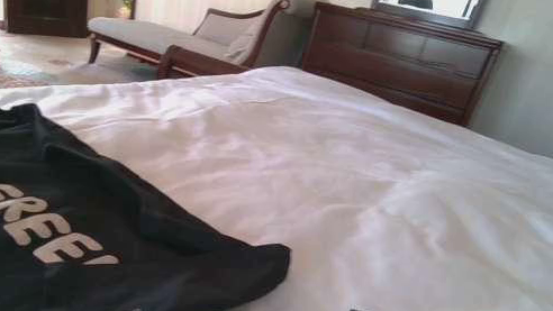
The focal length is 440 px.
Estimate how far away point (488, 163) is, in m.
0.929
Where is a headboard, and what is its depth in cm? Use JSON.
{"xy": [426, 67], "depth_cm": 264.4}
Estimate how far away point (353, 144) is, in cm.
87.8
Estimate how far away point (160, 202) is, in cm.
47.6
